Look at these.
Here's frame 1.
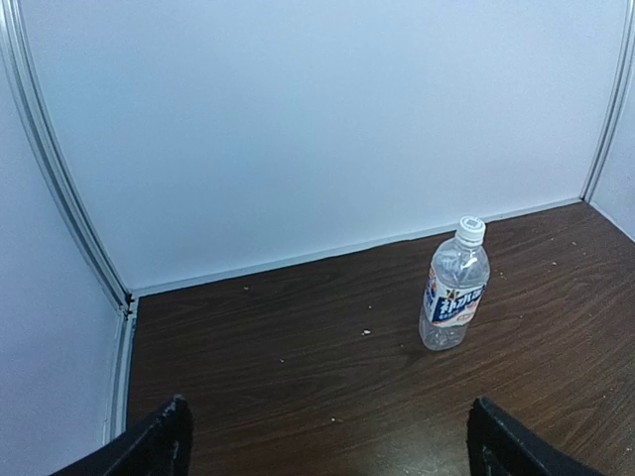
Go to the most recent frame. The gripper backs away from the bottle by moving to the left.
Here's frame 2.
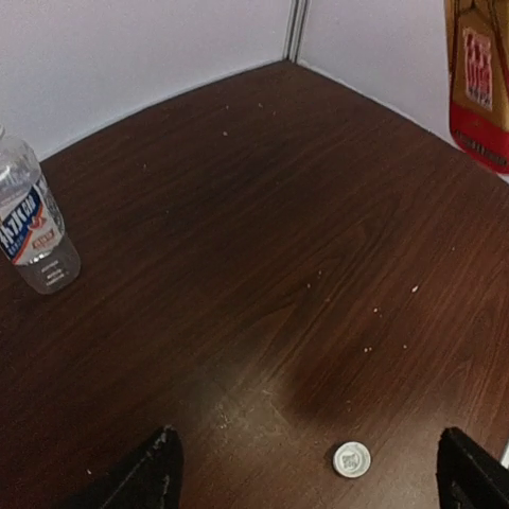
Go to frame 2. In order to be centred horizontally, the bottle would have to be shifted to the right.
